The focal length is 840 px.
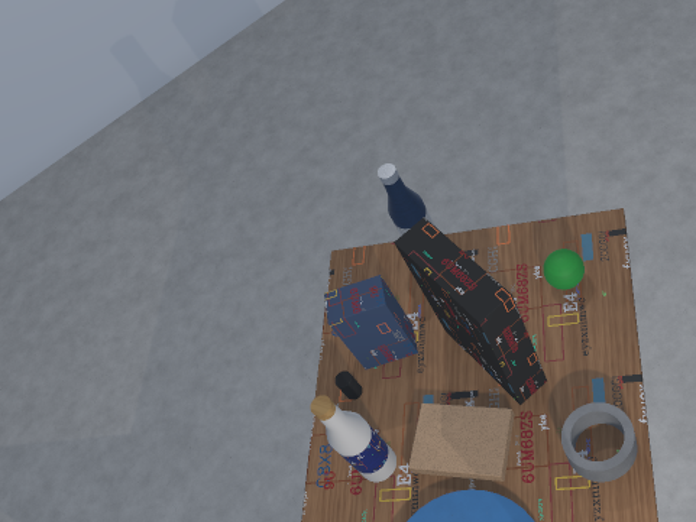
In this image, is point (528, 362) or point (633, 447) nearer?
point (633, 447)

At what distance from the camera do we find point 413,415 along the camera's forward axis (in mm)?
1332

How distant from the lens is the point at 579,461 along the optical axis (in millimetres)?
1140

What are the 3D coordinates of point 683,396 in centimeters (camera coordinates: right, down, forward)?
(84.4, 34.2, 203.1)

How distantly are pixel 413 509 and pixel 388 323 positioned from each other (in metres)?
0.286

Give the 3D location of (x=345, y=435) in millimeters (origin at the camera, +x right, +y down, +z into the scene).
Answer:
(-4, 244, 1171)

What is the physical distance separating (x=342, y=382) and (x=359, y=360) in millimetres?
52

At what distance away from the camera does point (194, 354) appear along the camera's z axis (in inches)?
106.07

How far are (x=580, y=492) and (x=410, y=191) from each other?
1.771 ft

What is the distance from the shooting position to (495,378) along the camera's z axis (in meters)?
1.289

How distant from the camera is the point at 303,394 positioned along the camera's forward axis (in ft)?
8.082

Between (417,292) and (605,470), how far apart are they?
1.553 ft

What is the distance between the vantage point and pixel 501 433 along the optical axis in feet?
4.047

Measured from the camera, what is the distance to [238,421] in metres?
2.496

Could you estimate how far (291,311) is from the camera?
2.646m
